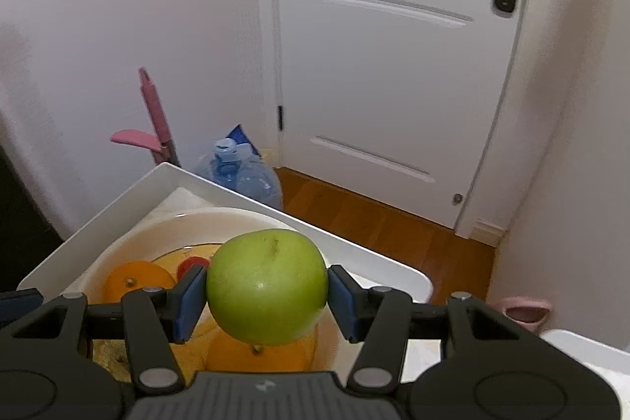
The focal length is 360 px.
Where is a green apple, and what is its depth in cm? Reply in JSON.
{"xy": [265, 287], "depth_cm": 11.5}
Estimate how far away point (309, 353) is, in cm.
21.6
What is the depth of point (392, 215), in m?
1.325
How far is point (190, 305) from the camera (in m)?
0.109
